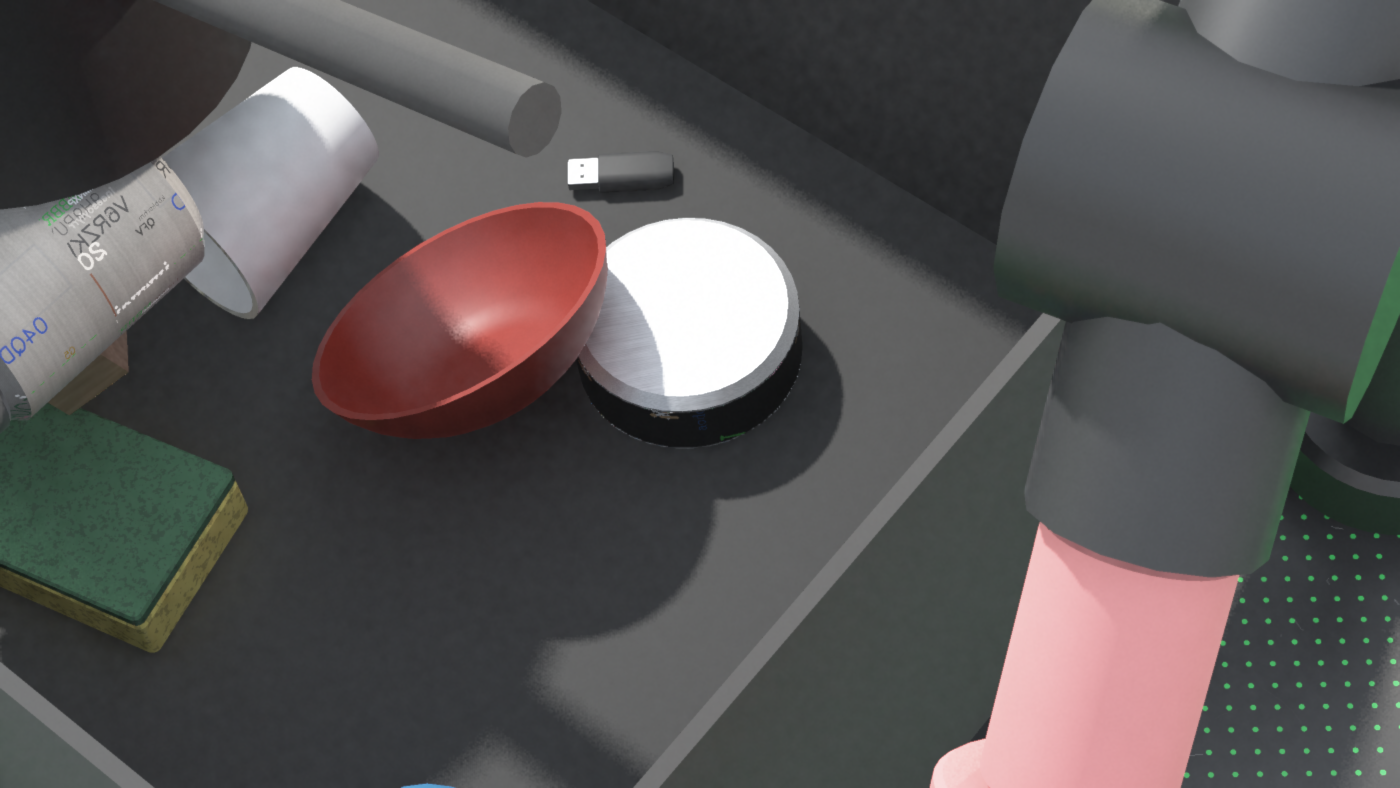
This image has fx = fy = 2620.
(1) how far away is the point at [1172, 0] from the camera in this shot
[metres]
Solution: 0.823m
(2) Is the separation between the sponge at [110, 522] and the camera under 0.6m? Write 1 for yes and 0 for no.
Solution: 0
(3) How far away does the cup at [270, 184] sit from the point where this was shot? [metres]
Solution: 0.977m
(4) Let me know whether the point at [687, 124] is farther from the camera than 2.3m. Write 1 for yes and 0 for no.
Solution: 0
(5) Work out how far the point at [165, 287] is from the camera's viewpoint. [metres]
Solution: 0.913m
